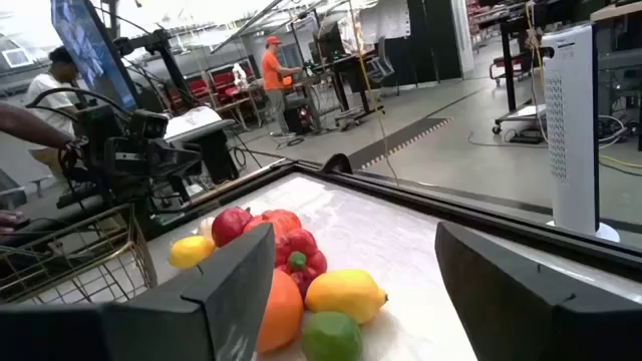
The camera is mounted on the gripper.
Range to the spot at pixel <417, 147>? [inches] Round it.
137 in

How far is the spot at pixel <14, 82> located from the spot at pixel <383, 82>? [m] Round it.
5.17 m

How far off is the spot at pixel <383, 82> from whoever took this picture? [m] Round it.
5.64 m

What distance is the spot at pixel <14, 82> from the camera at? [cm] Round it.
398 cm

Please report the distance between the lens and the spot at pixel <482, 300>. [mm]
79 mm

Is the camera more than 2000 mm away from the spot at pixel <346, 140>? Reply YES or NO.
YES

